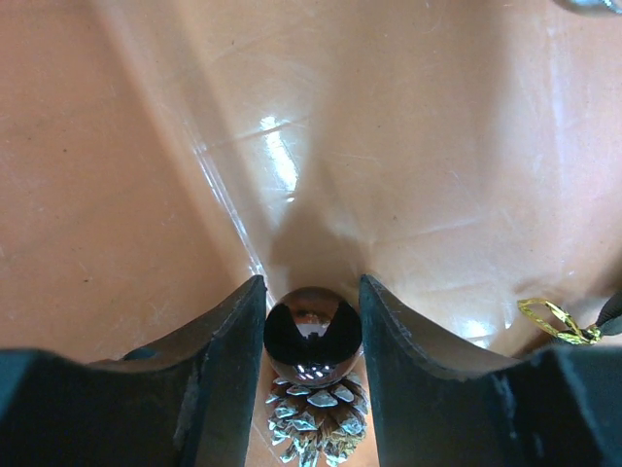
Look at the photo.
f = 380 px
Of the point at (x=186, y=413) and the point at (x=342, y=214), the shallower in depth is the point at (x=186, y=413).
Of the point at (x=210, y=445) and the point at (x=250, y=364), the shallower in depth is the point at (x=210, y=445).
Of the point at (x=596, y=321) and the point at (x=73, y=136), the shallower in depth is the point at (x=73, y=136).
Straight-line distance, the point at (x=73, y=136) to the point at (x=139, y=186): 2.3 centimetres.
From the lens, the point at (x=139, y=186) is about 12.2 centimetres away.
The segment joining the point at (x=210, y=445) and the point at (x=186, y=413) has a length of 2.0 centimetres.
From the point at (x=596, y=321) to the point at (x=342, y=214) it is 9.9 centimetres.
